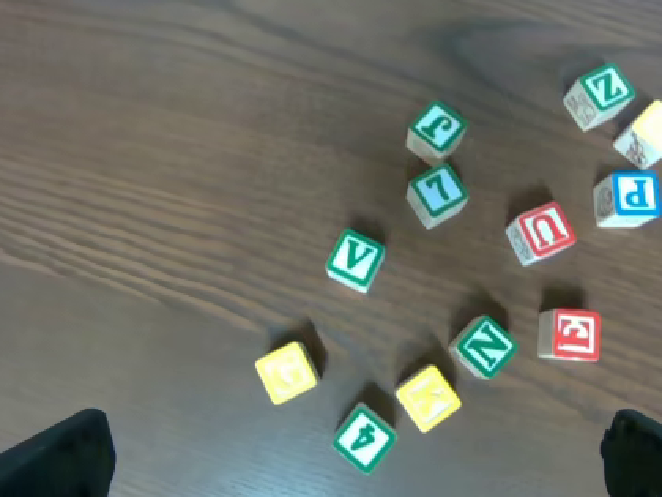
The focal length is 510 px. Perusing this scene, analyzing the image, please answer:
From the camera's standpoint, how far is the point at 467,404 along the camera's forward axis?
338mm

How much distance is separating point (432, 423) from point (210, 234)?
20.2 cm

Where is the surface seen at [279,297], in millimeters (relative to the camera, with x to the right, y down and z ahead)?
(-36, 35, 363)

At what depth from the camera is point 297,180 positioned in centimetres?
38.1

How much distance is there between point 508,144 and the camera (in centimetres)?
37.6

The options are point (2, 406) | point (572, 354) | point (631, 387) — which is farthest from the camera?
point (2, 406)

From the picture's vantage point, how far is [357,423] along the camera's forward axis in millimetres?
312

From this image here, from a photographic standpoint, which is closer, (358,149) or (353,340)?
(353,340)

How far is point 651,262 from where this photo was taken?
349 mm

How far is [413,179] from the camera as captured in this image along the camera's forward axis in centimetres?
37.5

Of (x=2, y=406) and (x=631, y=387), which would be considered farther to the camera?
(x=2, y=406)

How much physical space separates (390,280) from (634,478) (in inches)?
10.90

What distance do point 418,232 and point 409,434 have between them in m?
0.139

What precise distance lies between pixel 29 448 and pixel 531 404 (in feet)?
1.058

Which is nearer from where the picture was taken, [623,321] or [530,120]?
[623,321]

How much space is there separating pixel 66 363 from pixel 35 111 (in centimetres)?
19.8

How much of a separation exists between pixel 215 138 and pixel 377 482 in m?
0.271

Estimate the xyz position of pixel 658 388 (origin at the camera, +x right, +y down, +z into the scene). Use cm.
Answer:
(22.0, 9.4, 33.1)

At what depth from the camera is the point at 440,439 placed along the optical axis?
1.096 feet

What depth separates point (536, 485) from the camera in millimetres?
323

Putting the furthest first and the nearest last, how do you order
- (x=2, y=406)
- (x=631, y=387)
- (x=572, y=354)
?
(x=2, y=406), (x=631, y=387), (x=572, y=354)

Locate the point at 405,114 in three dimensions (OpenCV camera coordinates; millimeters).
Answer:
(57, -101, 387)

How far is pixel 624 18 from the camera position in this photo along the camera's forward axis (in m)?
0.393
